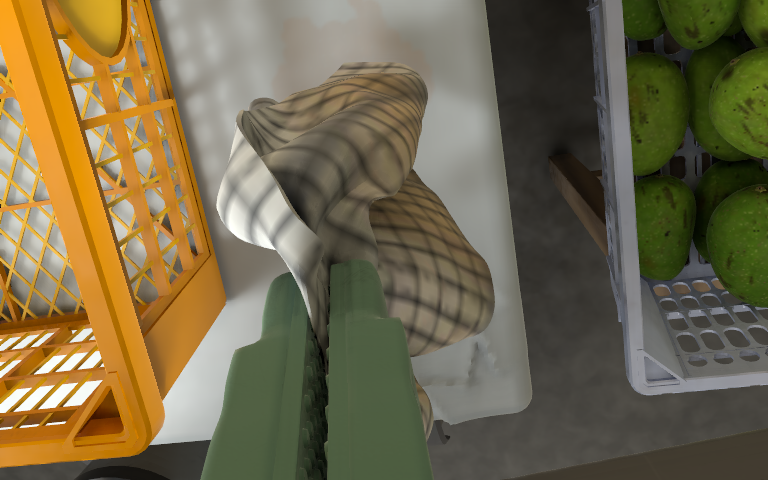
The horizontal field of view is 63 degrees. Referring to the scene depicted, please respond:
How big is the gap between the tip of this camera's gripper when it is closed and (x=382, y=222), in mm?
51

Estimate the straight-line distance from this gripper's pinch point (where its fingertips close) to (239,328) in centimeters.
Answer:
23.1

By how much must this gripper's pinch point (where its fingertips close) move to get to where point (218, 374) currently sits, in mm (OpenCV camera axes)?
(-87, 66, 228)

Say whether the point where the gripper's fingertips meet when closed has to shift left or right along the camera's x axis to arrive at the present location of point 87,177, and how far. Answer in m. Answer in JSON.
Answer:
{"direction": "left", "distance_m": 0.093}

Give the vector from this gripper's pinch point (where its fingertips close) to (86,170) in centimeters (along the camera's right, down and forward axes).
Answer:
(-9.4, -4.0, 7.4)

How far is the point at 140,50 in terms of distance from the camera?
12.89 inches

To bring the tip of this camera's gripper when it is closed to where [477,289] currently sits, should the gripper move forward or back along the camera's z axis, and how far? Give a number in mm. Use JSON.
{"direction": "forward", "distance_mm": 58}

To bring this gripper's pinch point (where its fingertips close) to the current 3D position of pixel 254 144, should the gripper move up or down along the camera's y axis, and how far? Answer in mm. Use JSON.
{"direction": "up", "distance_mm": 40}

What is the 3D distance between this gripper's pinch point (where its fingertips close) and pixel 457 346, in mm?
214

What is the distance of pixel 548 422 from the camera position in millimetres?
1191

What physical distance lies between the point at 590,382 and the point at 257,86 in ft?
3.290

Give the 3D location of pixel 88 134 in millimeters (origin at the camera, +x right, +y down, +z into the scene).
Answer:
(-161, -58, 344)

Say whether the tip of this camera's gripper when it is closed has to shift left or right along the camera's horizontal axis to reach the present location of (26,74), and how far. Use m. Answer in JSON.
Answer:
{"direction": "left", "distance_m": 0.105}

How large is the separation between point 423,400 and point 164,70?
0.237 metres

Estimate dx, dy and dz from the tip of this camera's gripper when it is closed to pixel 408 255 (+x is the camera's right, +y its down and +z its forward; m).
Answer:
(0.020, -0.010, 0.038)

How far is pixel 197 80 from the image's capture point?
0.329 m

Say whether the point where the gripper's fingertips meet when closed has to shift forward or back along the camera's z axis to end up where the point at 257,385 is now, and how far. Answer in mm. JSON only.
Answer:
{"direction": "back", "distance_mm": 44}

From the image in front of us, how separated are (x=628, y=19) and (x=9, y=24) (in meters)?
0.413

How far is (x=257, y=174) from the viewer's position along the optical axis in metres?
0.129

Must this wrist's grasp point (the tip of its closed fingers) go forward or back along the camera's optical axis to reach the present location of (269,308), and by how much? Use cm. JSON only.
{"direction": "back", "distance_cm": 1.9}
